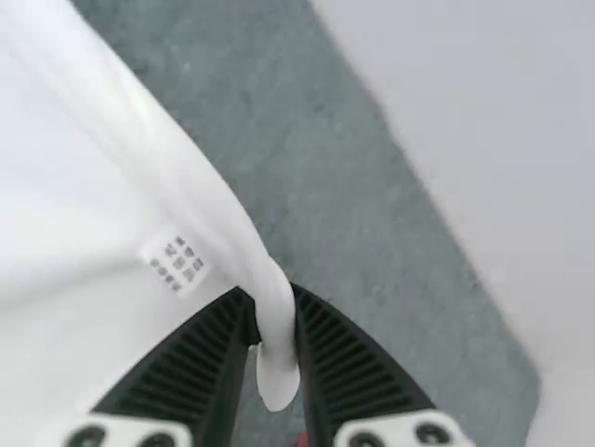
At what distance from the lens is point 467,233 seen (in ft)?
1.287

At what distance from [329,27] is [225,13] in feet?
0.291

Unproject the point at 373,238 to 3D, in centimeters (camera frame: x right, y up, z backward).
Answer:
(5.1, -1.1, -32.2)

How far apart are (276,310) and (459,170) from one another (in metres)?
0.275

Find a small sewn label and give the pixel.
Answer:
(175, 262)

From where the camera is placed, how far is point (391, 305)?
1.083 feet

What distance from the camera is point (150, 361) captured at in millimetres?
91

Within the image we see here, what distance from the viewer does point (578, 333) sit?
0.422 meters

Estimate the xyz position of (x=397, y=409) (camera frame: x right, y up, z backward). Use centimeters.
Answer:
(1.8, -3.6, -8.2)

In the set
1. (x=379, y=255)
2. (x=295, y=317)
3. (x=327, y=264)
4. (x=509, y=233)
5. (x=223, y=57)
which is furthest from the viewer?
(x=509, y=233)

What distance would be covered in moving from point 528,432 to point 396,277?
0.938 feet

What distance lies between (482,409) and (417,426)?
0.392 metres

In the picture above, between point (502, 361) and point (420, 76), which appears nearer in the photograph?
point (420, 76)

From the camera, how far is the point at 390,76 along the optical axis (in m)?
0.319

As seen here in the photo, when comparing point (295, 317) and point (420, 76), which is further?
point (420, 76)

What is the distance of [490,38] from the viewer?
27.0 centimetres

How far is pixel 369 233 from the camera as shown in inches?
12.58

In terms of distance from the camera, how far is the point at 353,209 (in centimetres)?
31.0
